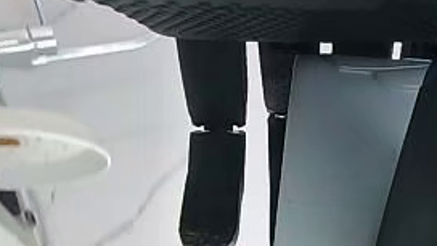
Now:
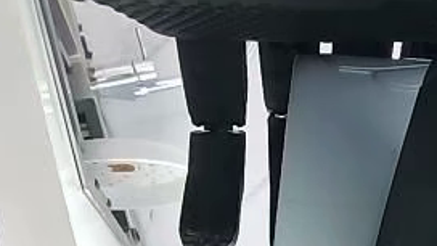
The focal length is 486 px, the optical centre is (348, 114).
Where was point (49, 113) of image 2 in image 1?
out of view
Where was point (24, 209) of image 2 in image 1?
out of view
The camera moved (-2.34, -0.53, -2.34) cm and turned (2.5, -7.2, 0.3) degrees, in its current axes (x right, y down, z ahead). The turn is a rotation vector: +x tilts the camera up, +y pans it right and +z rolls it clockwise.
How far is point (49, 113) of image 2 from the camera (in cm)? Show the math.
Same point in image 1: out of view, so can't triangulate
Depth by eye ≈ 33.0 cm
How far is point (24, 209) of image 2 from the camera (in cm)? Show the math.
Same point in image 1: out of view, so can't triangulate
Depth by eye ≈ 29.9 cm
